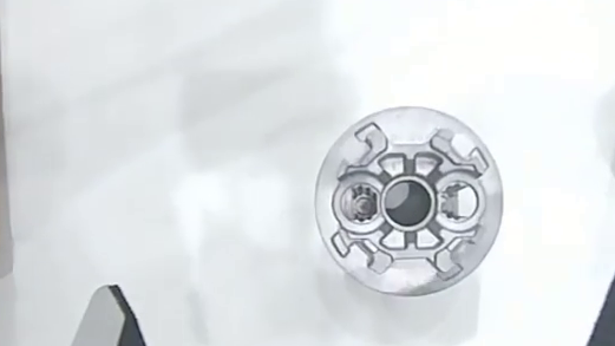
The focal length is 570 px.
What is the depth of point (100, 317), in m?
0.107
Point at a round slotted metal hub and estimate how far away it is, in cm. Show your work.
Pixel: (406, 190)
Endpoints: (315, 201), (502, 201)
Apparent size = 502 - 315 = 187 px
Physical size: about 5.7 cm
Distance from the camera = focal length * physical size / apparent size = 570 * 5.7 / 187 = 17.4 cm
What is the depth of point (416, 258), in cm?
17.0
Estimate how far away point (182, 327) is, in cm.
23.1
